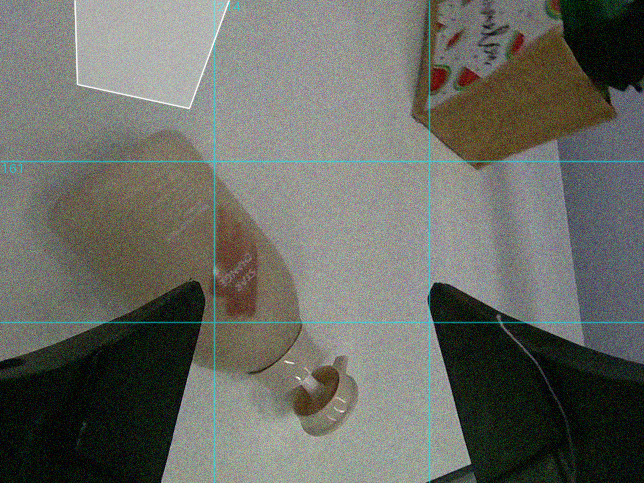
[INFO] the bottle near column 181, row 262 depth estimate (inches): 7.6
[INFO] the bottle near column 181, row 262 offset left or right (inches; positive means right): -2.7
